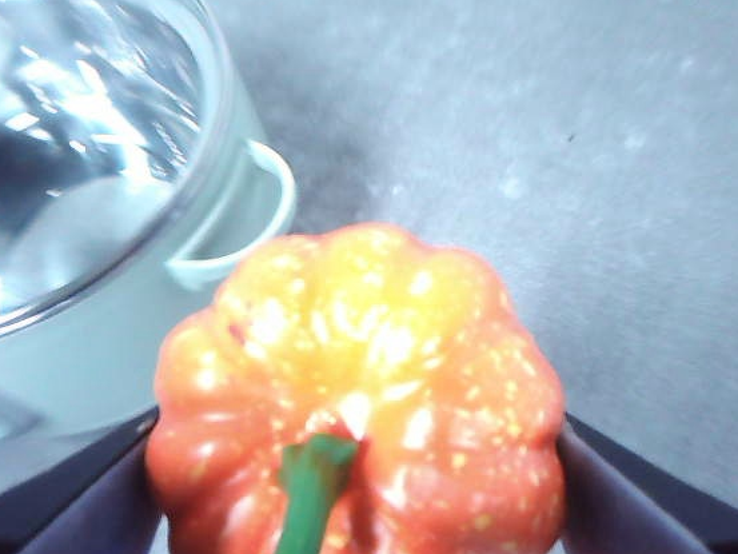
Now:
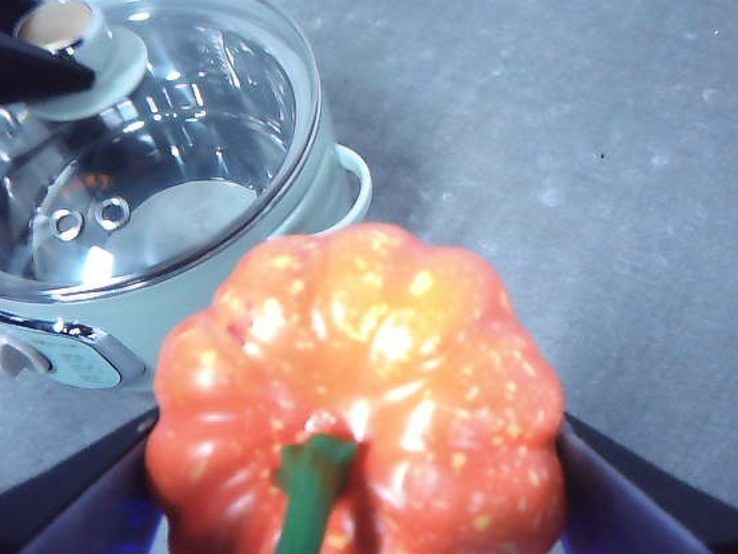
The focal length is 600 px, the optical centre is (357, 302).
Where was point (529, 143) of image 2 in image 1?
[489, 125]
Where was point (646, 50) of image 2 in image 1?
[618, 14]
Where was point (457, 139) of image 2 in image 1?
[408, 122]
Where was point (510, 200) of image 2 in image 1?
[468, 193]
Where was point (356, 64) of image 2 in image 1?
[295, 36]
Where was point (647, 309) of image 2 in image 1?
[622, 316]
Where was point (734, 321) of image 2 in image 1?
[718, 327]
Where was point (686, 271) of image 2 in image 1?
[664, 271]
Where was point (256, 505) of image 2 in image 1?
moved
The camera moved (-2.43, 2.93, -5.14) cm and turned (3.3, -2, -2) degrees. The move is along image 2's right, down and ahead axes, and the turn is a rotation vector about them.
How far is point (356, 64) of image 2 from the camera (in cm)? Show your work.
Match in image 1: (295, 36)
Lens distortion: small
With the camera's turn undone = (295, 36) rotated by (-3.3, 2, 2) degrees = (326, 75)
Parallax in x = 326 - 356 = -30 px
Pixels from centre = 326 - 357 = -31 px
Depth = (focal length * move right - pixels from centre * move ahead) / parallax = (600 * (-2.43) - (-31) * (-5.14)) / (-30) = (-1458 - 159.34) / (-30) = -1617.34 / (-30) = 53.9 cm
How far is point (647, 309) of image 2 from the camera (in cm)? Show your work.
Match in image 1: (622, 316)
Lens distortion: small
With the camera's turn undone = (622, 316) rotated by (-3.3, 2, 2) degrees = (647, 361)
Parallax in y = 361 - 309 = 52 px
Pixels from centre = 361 - 302 = 59 px
Depth = (focal length * move down - pixels from centre * move ahead) / parallax = (600 * 2.93 - 59 * (-5.14)) / 52 = (1758 - (-303.26)) / 52 = 2061.26 / 52 = 39.6 cm
